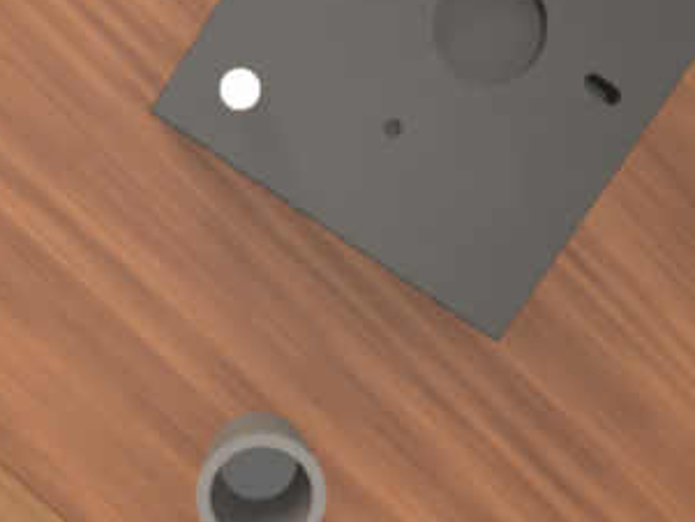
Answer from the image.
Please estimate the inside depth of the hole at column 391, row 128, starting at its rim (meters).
0.004 m
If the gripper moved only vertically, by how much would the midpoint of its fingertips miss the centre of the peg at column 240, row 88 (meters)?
0.080 m
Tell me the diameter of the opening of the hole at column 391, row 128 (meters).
0.004 m
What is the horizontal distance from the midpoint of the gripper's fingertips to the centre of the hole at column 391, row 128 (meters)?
0.084 m
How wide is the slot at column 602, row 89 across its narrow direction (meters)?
0.004 m
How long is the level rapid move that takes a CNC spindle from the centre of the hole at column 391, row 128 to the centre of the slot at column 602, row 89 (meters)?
0.052 m
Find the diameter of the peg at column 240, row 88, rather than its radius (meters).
0.008 m
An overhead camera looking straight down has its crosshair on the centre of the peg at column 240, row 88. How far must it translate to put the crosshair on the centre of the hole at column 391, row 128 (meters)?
0.038 m
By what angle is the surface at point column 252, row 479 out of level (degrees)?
0 degrees
